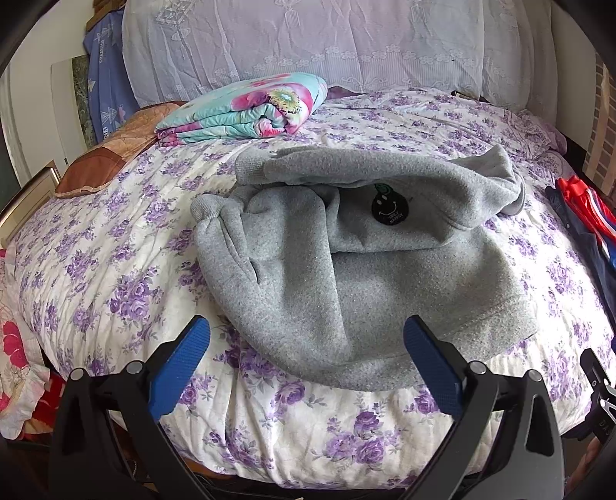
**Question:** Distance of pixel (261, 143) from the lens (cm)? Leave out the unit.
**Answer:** 47

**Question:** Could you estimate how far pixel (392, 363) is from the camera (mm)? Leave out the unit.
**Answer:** 121

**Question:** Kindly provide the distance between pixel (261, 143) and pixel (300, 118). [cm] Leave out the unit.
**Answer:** 12

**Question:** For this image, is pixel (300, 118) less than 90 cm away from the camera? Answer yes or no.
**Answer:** Yes

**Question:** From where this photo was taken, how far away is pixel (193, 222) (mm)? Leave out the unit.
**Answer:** 290

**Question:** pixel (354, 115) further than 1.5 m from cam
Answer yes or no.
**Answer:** No

